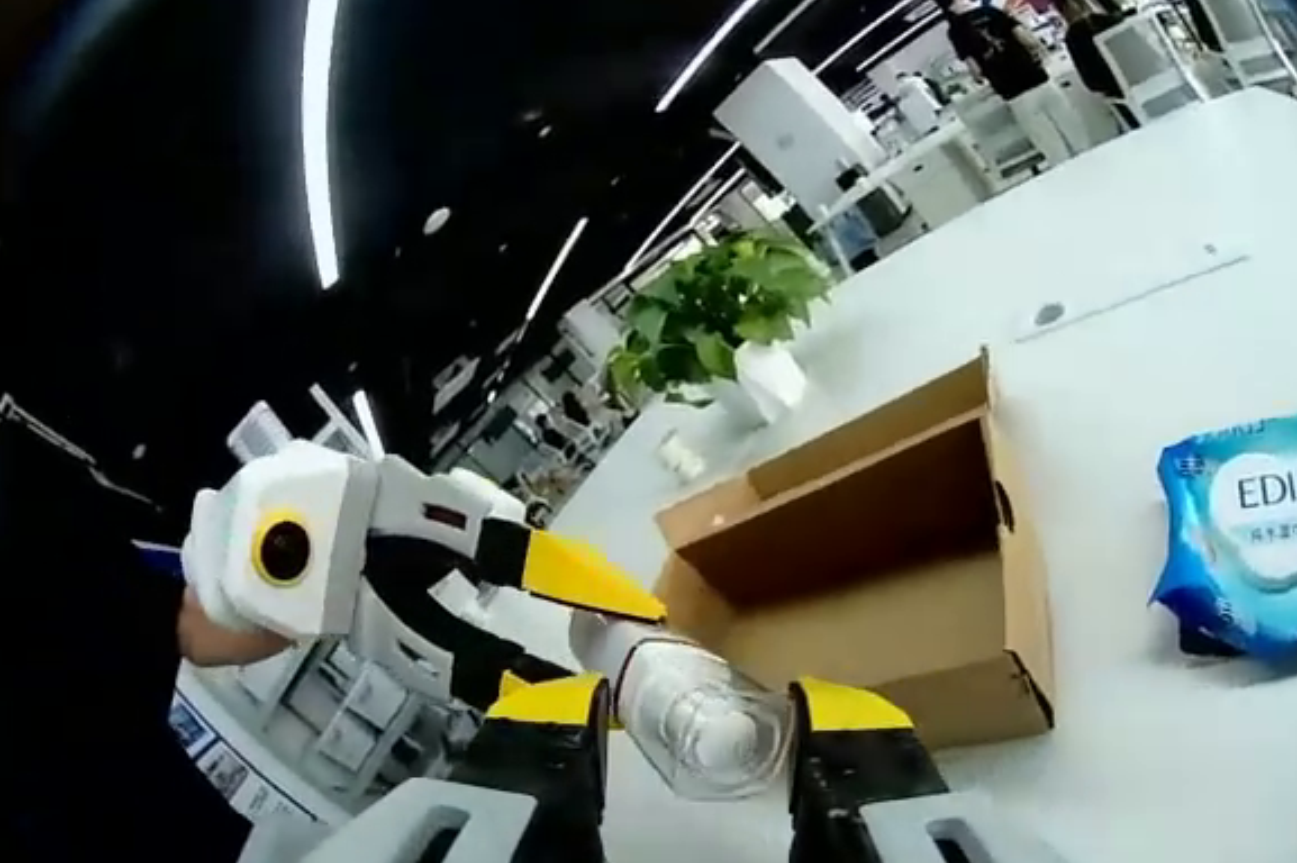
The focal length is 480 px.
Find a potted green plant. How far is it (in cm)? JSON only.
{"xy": [711, 326], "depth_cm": 66.5}
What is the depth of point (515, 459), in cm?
574.0
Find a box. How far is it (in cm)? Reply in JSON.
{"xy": [871, 558], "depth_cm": 34.1}
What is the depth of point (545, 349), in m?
5.55
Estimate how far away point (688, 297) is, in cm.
64.9
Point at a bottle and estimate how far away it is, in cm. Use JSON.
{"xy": [706, 727], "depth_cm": 9.1}
